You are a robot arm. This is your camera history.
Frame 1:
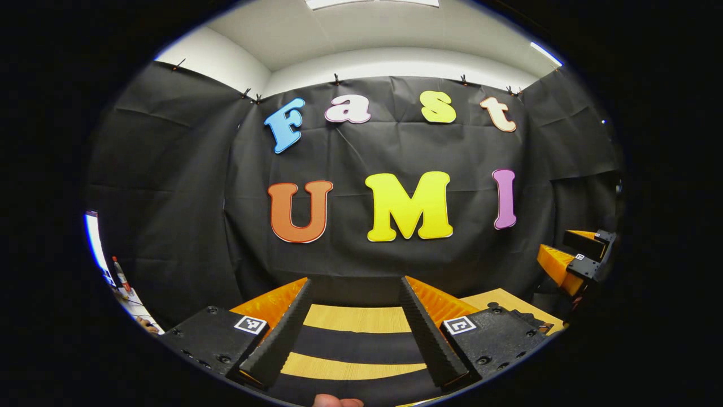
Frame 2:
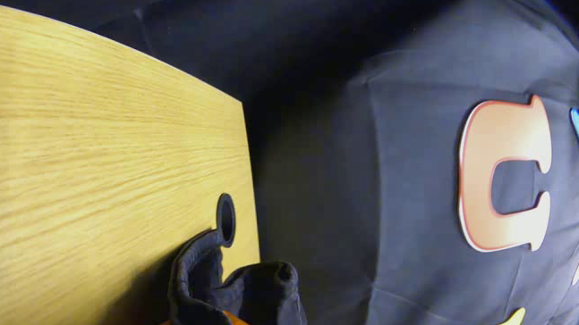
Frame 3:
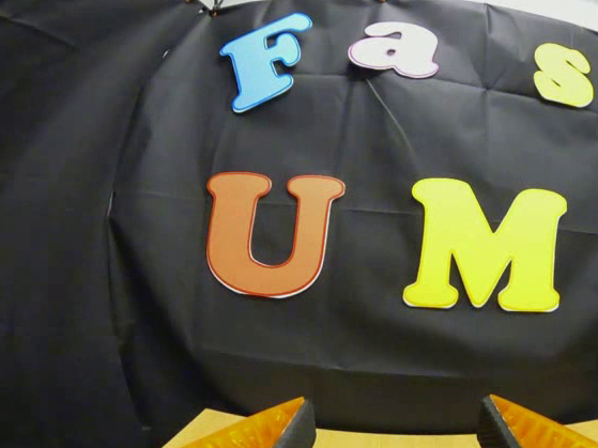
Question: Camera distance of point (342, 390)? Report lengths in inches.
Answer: It's 24 inches away.

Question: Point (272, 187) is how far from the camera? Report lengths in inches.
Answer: Approximately 29 inches.

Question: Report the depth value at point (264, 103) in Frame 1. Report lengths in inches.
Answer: Its depth is about 33 inches.

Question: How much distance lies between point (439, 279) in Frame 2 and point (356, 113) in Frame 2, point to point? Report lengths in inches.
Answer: It comes to 12 inches.

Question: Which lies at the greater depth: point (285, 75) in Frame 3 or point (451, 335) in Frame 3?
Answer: Point (285, 75) in Frame 3, it's more distant.

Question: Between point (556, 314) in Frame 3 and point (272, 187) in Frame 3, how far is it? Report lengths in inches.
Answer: Roughly 27 inches.

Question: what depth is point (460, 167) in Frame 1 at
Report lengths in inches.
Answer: Its depth is about 25 inches.

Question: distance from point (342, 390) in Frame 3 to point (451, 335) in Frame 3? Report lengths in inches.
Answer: The distance is about 10 inches.

